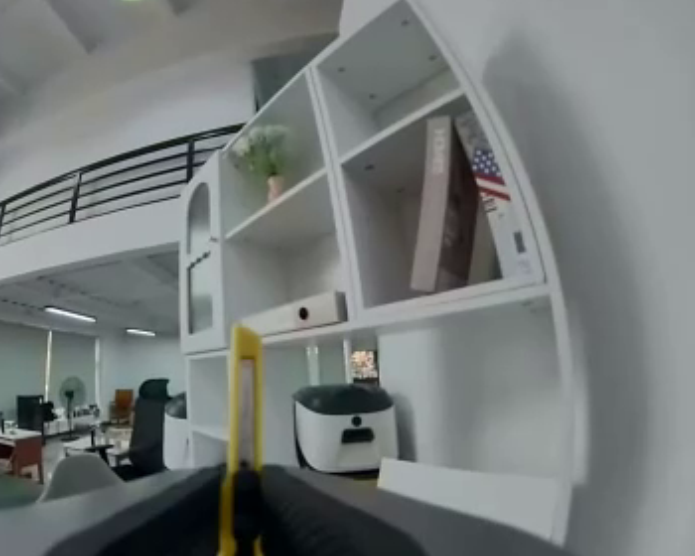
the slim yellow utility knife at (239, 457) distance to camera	0.094 metres.
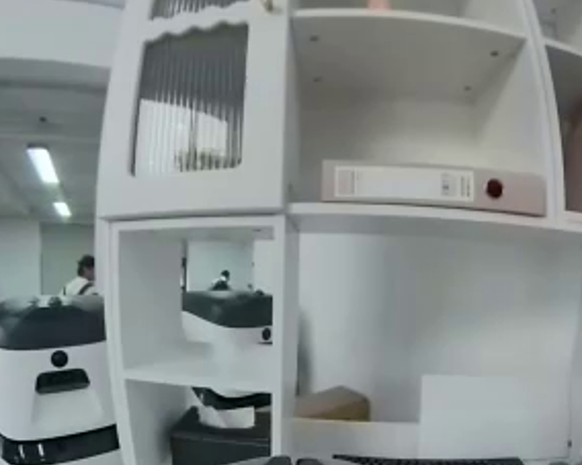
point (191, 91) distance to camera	0.466 metres.
